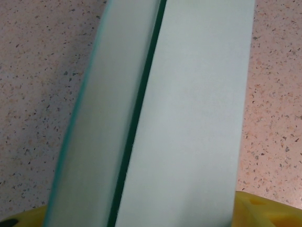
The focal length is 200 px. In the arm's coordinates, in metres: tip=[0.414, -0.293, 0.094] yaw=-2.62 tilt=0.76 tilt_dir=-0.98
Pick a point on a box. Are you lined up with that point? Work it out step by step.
Box: at (188, 131)
Where the gripper would land, going straight down: (170, 200)
Offset right in the image ≈ 0.008 m
Offset up in the image ≈ 0.026 m
Image right, in the arm's axes = (cos(yaw), sin(yaw)) = (cos(-2.62), sin(-2.62)) = (-0.867, -0.498)
Image up, in the arm's axes = (-sin(yaw), cos(yaw)) = (0.498, -0.867)
Move = offset right × image right + offset up × image up = 0.008 × (-0.867, -0.498) + 0.026 × (0.498, -0.867) = (0.006, -0.027) m
New position = tip + move = (0.414, -0.293) + (0.006, -0.027) = (0.420, -0.320) m
Length of the move = √(0.006² + (-0.027)²) = 0.028 m
Lined up (within 0.02 m)? 0.028 ≥ 0.02, so no
